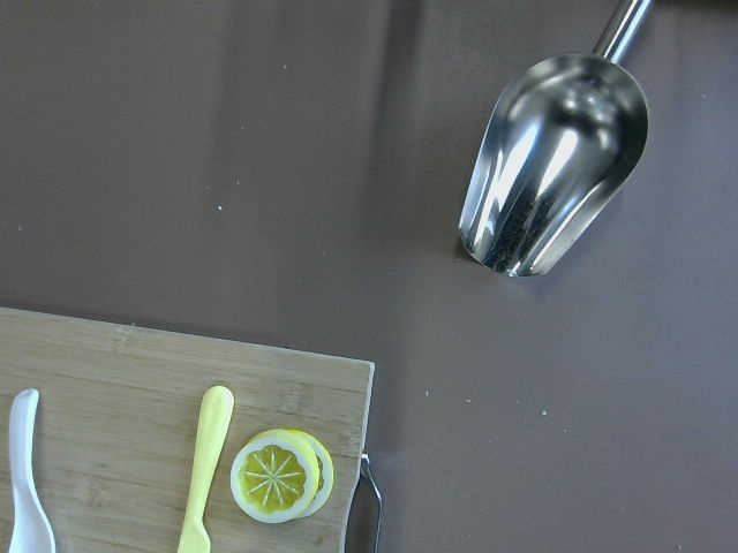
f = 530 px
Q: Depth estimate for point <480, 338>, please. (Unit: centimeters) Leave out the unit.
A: 37.8
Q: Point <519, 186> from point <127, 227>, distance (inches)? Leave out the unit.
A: 11.6
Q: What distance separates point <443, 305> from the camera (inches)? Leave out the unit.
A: 15.0
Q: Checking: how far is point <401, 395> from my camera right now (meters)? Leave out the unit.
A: 0.380
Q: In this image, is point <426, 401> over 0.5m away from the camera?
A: nope
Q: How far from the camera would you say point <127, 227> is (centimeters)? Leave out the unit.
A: 41.3
